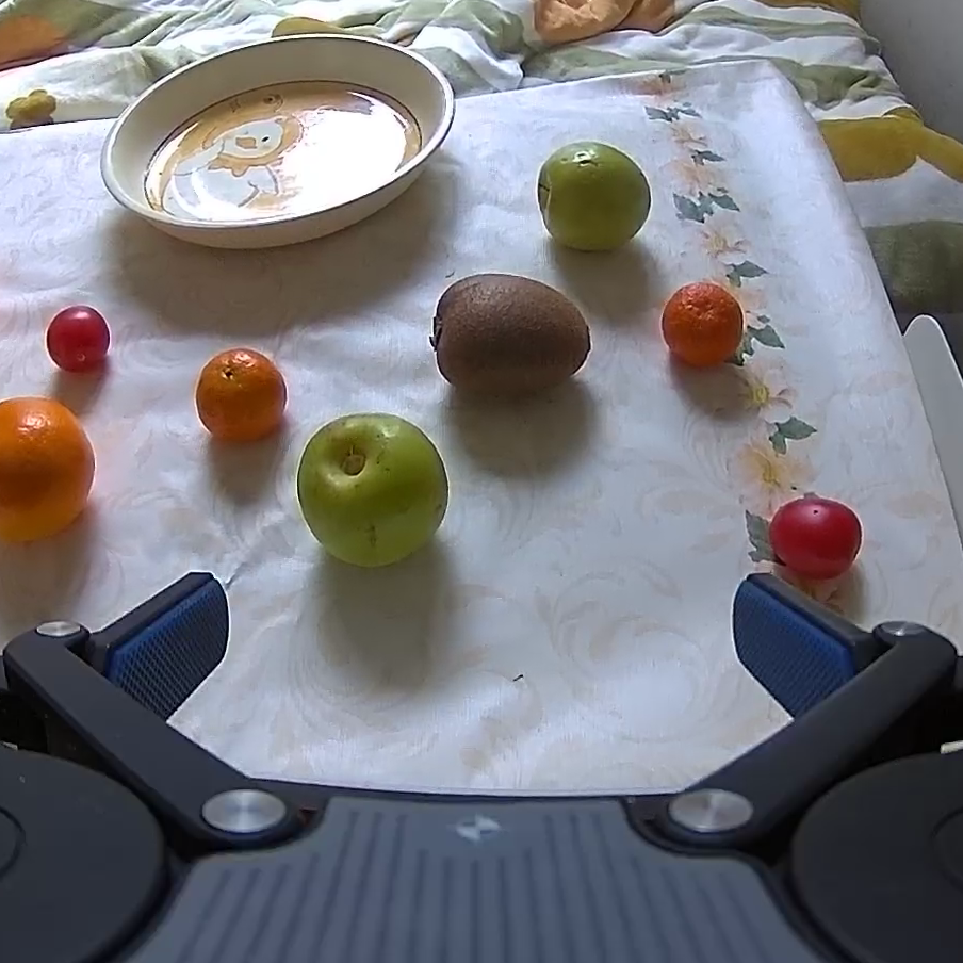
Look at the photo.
Query: How wide must the gripper open to fit around the green apple at (371,480)?
Result: 50 mm
Query: So how far away from us is the green apple at (371,480) in this picture?
Result: 256 mm
